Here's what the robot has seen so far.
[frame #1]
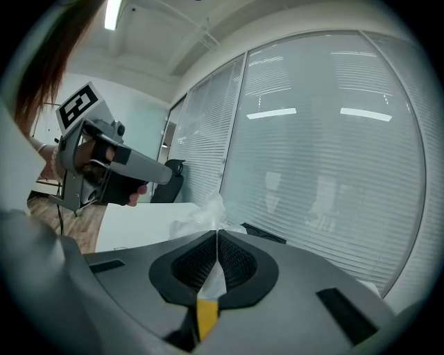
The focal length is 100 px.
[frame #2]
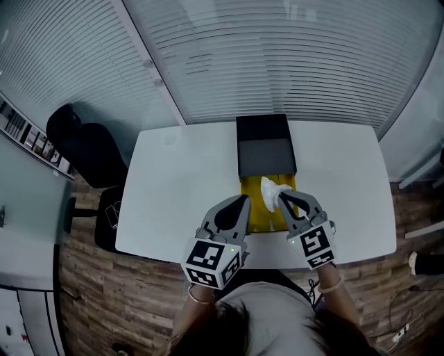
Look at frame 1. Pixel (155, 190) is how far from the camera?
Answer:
1061 mm.
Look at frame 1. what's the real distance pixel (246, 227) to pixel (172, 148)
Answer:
1462 mm.
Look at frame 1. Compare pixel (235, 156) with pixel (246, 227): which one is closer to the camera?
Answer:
Pixel (246, 227).
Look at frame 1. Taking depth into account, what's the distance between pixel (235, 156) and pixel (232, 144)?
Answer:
92 mm.
